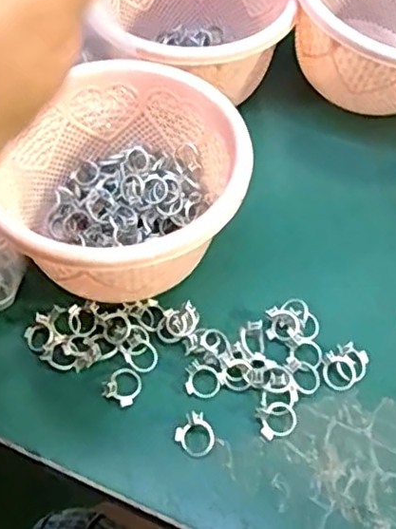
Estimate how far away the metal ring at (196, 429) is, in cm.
33.4
